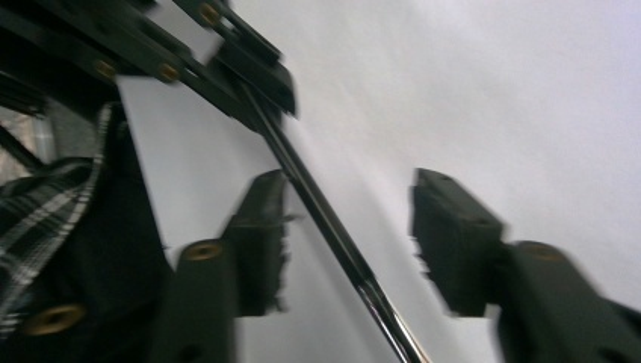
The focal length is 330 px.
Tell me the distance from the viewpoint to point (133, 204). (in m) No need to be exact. 0.27 m
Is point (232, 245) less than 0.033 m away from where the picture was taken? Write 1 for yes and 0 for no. 0
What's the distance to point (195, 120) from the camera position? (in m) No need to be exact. 0.21 m
